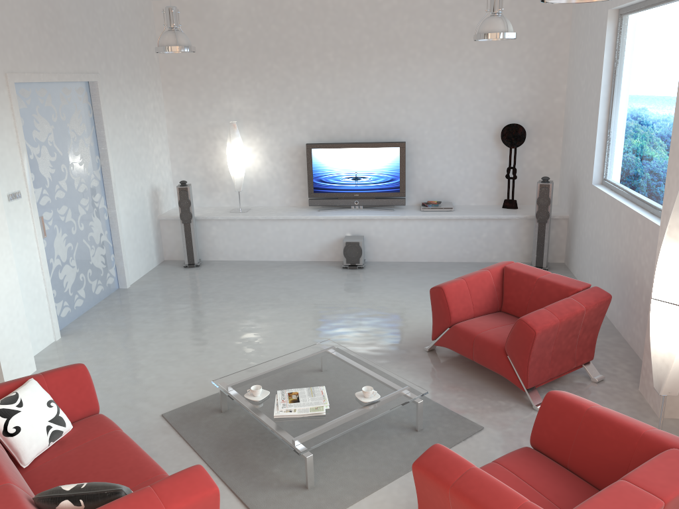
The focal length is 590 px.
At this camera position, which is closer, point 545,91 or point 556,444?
point 556,444

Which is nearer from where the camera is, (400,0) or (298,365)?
(298,365)

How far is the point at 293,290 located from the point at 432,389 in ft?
8.95

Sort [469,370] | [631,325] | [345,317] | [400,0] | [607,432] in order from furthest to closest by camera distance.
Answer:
[400,0]
[345,317]
[631,325]
[469,370]
[607,432]

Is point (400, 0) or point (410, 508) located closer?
point (410, 508)

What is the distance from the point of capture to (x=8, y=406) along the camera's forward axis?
3.35 metres

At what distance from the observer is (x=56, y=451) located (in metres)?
3.43

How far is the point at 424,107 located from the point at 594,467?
5821 mm

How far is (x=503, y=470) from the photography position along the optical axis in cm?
311

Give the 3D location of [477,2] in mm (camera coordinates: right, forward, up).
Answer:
(1762, 7495, 3216)

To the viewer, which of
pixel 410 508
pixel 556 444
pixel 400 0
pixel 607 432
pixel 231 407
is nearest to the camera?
pixel 607 432

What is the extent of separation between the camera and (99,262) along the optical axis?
22.5ft

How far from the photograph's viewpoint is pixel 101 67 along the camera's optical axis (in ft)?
22.0

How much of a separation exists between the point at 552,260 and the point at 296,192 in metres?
3.64

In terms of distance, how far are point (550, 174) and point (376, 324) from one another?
3671mm

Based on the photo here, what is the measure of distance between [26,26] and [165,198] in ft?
10.9

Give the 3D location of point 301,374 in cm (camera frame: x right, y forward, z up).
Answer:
(-29, 442, -90)

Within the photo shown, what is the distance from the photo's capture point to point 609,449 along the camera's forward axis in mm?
2967

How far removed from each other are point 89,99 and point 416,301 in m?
4.32

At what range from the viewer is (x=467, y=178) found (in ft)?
26.8

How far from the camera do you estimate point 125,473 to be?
3195 millimetres

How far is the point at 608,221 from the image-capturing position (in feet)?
19.6

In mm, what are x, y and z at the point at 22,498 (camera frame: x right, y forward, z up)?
(-1375, 2553, -1061)
